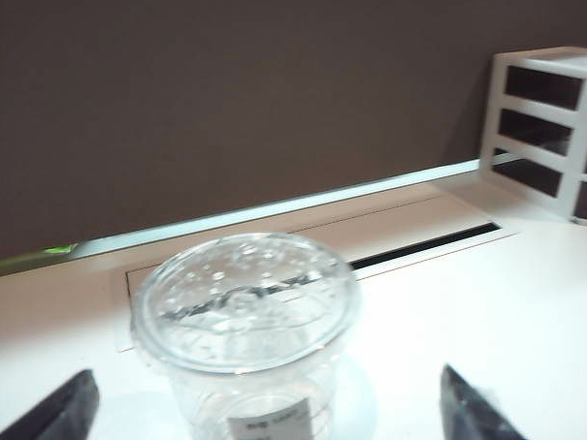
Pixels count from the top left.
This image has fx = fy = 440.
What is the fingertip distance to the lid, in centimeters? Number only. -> 8.6
